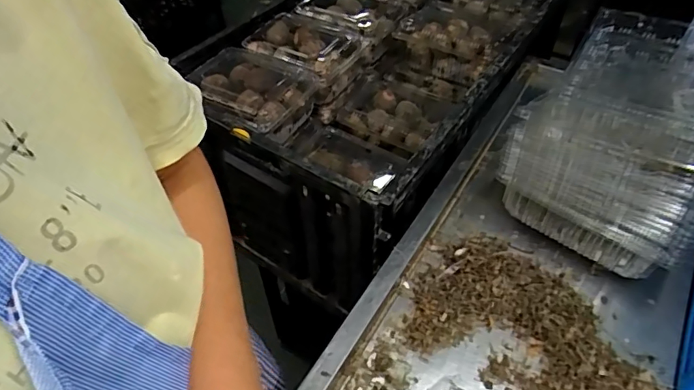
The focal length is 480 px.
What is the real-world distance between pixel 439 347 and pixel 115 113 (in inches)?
13.61

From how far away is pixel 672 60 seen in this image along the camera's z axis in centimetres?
57.2

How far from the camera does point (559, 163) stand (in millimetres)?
458

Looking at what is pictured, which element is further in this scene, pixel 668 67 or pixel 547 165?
pixel 668 67

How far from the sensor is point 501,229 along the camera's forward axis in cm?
53.6

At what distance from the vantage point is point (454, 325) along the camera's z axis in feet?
1.52

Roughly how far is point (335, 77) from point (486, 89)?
0.668 ft

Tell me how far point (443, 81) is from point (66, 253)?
64.7 centimetres

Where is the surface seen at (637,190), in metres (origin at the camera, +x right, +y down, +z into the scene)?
(0.249, -0.005, 0.424)

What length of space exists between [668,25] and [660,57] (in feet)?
0.12

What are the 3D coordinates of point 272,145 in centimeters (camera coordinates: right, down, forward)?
(-8.4, -5.7, 54.0)

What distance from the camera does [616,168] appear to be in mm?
428

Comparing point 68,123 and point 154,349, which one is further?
point 154,349

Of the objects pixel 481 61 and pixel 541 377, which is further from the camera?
pixel 481 61

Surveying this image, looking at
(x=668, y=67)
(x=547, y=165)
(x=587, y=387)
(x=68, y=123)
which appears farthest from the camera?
(x=668, y=67)

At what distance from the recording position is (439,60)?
72.8 centimetres

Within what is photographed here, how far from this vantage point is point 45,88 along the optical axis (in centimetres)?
19.5

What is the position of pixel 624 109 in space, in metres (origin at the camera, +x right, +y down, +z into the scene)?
(0.297, -0.093, 0.523)

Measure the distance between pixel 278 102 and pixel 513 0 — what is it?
17.46 inches

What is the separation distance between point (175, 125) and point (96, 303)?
11.2 centimetres

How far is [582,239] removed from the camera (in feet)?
1.62

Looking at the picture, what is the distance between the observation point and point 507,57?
2.114ft

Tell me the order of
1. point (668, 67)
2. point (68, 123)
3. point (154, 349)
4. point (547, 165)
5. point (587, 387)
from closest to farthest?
point (68, 123), point (154, 349), point (587, 387), point (547, 165), point (668, 67)
